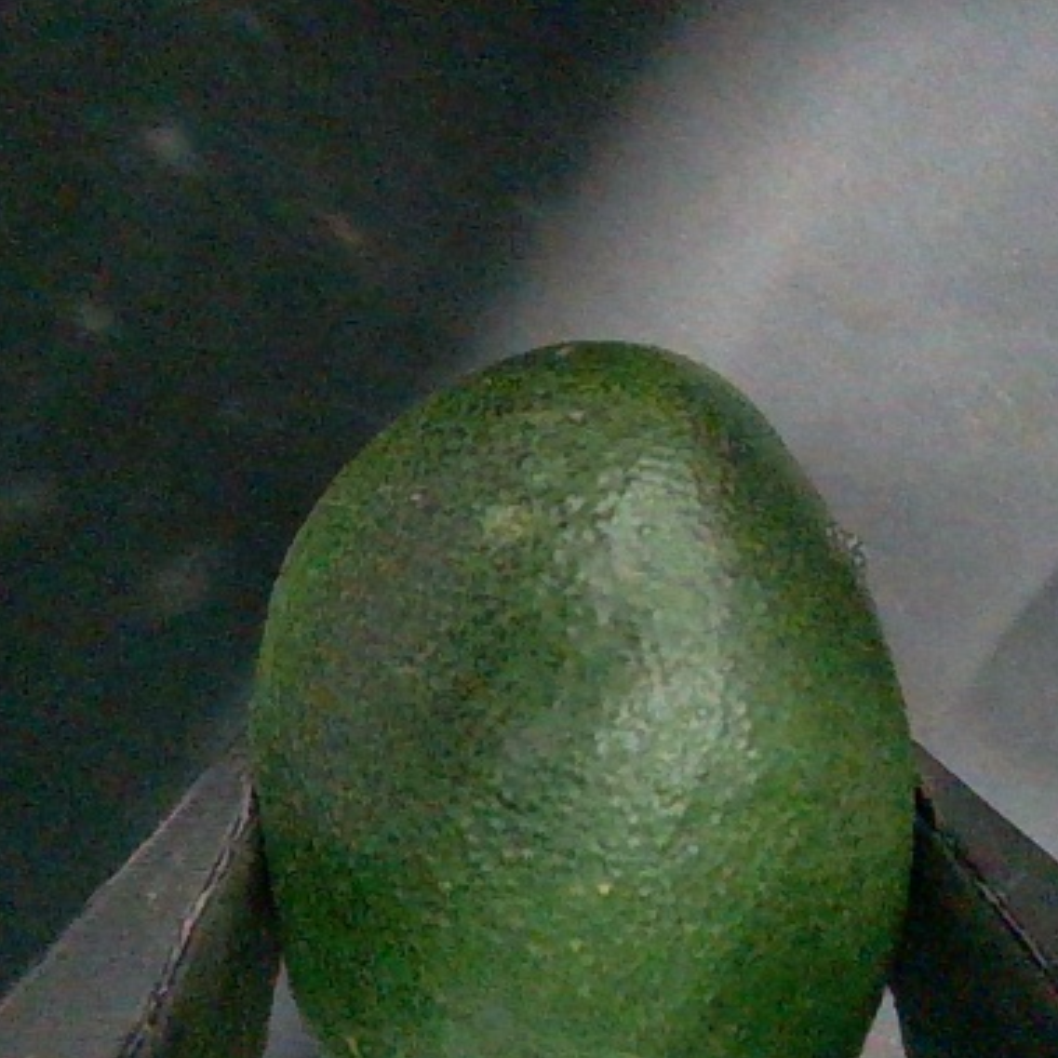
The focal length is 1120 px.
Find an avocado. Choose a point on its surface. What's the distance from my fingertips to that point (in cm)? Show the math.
Where the fingertips would meet: pixel (573, 768), depth: about 10.0 cm
Avocado: pixel (584, 760), depth: about 7.4 cm
Forward = object depth - fingertip depth = 7.4 - 10.0 = -2.6 cm
Right of the fingertips: about -0.1 cm
Down from the fingertips: about -0.6 cm
Total distance = sqrt(forward^2 + right^2 + down^2) = sqrt((-2.6)^2 + (-0.1)^2 + (-0.6)^2) = 2.7 cm
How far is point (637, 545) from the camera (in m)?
0.077
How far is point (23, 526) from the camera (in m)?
0.235
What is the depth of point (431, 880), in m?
0.077
